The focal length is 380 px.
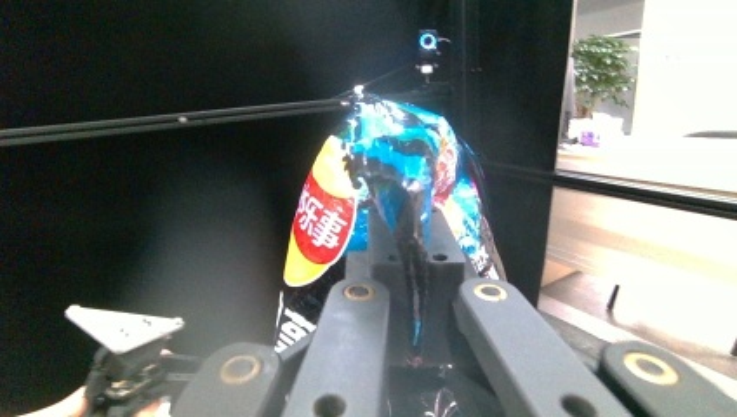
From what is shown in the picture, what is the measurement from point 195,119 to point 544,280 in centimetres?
180.1

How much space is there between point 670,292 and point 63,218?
6.498 feet

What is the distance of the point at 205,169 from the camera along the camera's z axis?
1221mm

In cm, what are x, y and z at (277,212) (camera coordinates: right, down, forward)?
(-32.6, 1.8, 136.4)

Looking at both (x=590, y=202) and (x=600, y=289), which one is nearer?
(x=590, y=202)

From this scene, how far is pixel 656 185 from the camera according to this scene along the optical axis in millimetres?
1018

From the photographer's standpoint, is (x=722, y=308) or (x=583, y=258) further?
(x=583, y=258)

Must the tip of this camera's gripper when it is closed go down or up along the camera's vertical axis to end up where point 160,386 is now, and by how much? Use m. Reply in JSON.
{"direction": "down", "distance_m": 0.164}

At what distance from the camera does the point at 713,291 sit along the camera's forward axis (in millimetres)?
1225

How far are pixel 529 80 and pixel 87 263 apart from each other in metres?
1.50

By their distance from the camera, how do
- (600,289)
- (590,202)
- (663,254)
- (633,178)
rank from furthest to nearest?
(600,289) > (590,202) > (663,254) > (633,178)

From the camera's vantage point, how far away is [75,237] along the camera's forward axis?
42.81 inches

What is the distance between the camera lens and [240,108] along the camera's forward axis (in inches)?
48.48

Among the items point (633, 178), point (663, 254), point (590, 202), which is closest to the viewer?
point (633, 178)

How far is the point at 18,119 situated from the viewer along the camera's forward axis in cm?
98.4

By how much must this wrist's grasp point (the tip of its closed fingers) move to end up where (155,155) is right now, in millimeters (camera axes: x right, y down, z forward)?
(-654, -166, 1031)

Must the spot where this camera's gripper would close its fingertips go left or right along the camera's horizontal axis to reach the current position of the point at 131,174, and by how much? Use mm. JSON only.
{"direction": "left", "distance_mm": 717}

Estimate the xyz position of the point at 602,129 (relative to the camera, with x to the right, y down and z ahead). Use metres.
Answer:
(1.036, -0.346, 1.658)

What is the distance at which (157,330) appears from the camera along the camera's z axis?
353 mm

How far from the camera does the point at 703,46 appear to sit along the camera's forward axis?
3.29 metres

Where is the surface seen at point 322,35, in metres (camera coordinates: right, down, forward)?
(-0.160, -0.609, 1.331)

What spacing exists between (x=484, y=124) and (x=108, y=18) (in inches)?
49.44

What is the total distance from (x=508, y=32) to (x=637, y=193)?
67.7cm

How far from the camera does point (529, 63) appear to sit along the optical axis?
4.086 ft

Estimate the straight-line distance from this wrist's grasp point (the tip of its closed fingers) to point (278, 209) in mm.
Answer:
1295

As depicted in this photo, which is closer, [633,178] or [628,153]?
[633,178]

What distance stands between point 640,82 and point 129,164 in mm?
4498
